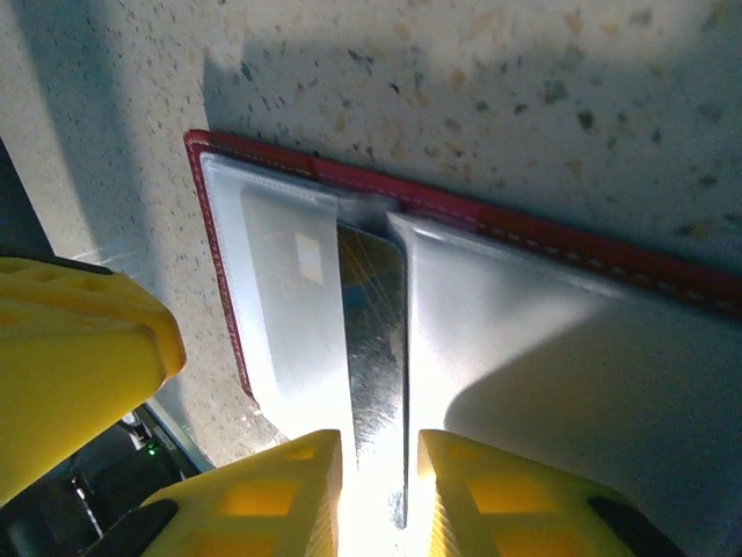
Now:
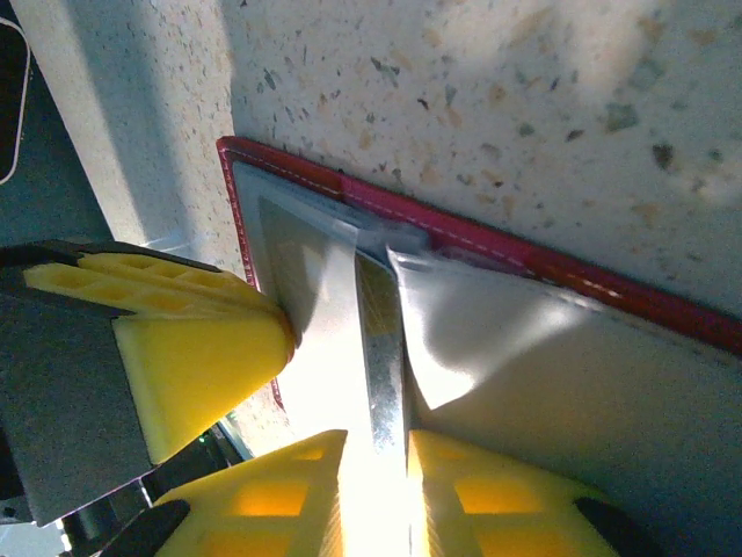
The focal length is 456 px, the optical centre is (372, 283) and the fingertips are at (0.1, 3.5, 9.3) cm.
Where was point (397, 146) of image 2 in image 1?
[370, 127]
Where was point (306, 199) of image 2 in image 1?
[279, 182]
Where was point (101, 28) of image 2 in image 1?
[54, 24]
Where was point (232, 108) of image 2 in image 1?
[205, 100]
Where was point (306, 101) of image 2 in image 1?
[283, 90]
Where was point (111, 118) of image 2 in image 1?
[59, 117]
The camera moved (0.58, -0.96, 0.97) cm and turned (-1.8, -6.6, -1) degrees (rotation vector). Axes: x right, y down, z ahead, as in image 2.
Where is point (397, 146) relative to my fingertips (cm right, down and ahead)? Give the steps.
In image 1: (370, 127)
Lens distortion: small
Without the rotation = (370, 127) rotated by (1.8, 6.6, 1) degrees = (426, 110)
Shift in y = 110 − 146 = -36 px
Pixels from centre = 110 − 283 = -173 px
Depth = (focal length × move down − pixels from centre × move ahead) / shift = (456 × (-0.96) − (-173) × 0.97) / (-36) = (-437.76 − (-167.81)) / (-36) = -269.95 / (-36) = 7.5 cm
Right of the camera = (x − centre x) × depth / focal length = (397 − 372) × 7.5 / 456 = 0.4 cm
Down from the camera = (y − centre y) × depth / focal length = (146 − 283) × 7.5 / 456 = -2.3 cm
From the fingertips = (right, down, depth) − fingertips = (0.4, -2.3, 7.5) − (0.1, 3.5, 9.3) = (0.3, -5.8, -1.8) cm
Is that point where the fingertips would close? no
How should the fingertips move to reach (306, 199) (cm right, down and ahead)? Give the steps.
In image 1: (279, 182)
Lens distortion: small
Without the rotation = (279, 182) rotated by (1.8, 6.6, 1) degrees = (334, 167)
Shift in y = 167 − 199 = -32 px
Pixels from centre = 167 − 283 = -116 px
Depth = (focal length × move down − pixels from centre × move ahead) / shift = (456 × (-0.96) − (-116) × 0.97) / (-32) = (-437.76 − (-112.52)) / (-32) = -325.24 / (-32) = 10.2 cm
Right of the camera = (x − centre x) × depth / focal length = (306 − 372) × 10.2 / 456 = -1.5 cm
Down from the camera = (y − centre y) × depth / focal length = (199 − 283) × 10.2 / 456 = -1.9 cm
From the fingertips = (right, down, depth) − fingertips = (-1.5, -1.9, 10.2) − (0.1, 3.5, 9.3) = (-1.6, -5.4, 0.9) cm
Is that point where the fingertips would close? no
